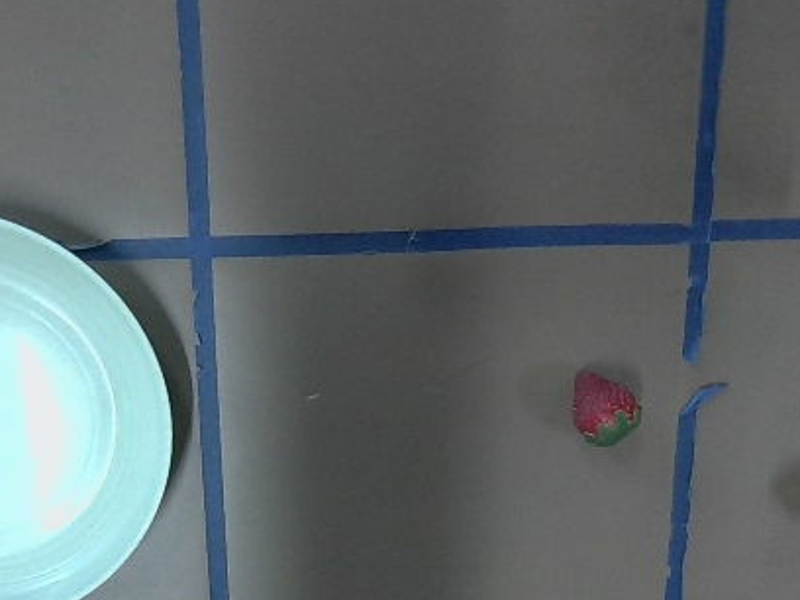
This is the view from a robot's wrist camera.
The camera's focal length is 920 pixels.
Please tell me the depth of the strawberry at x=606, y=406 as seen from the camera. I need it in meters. 0.426 m.
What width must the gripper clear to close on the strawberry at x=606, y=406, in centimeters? 2.9 cm.
